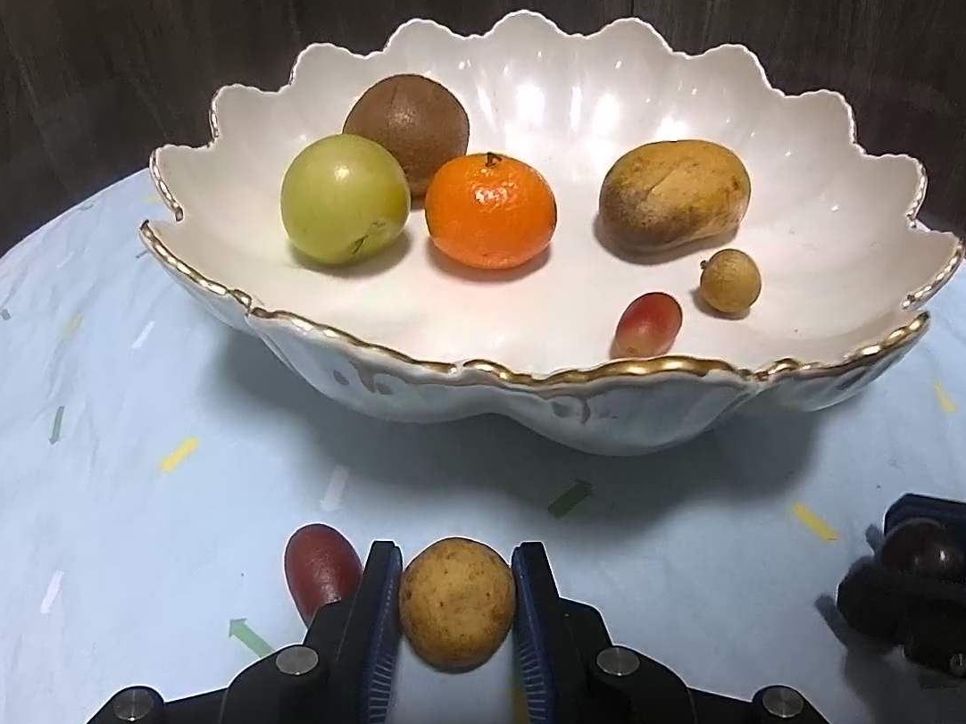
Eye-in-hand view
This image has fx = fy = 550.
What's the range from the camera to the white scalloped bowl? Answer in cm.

About 16.6 centimetres.

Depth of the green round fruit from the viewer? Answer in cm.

About 17.0 centimetres.

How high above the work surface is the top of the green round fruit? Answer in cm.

About 5.1 centimetres.

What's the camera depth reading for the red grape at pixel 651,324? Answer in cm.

About 15.3 centimetres.

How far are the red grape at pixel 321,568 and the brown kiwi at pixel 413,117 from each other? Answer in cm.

About 17.5 centimetres.

